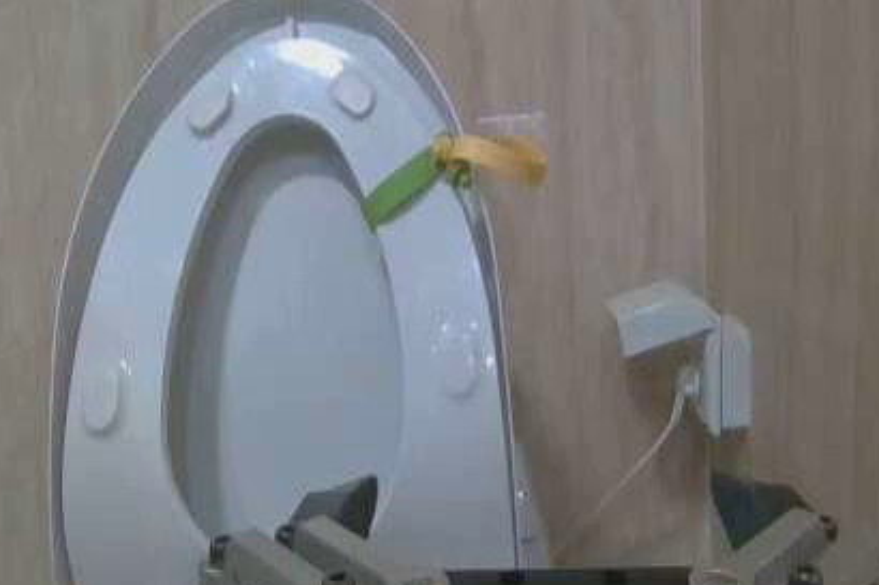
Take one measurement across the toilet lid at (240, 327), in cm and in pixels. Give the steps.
Real size ≈ 36.5 cm
Edges: (55, 357), (495, 287)
Size in pixels = √((495 − 55)² + (357 − 287)²) = 446 px
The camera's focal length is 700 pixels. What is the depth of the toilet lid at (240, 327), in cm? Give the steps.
Distance = focal length × real size ÷ size in pixels = 700 × 36.5 ÷ 446 = 57.3 cm
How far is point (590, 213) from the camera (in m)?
0.939
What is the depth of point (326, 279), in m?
0.637
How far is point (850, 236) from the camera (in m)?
0.586
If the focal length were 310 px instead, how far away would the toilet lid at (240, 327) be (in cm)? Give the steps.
Distance = focal length × real size ÷ size in pixels = 310 × 36.5 ÷ 446 = 25.4 cm
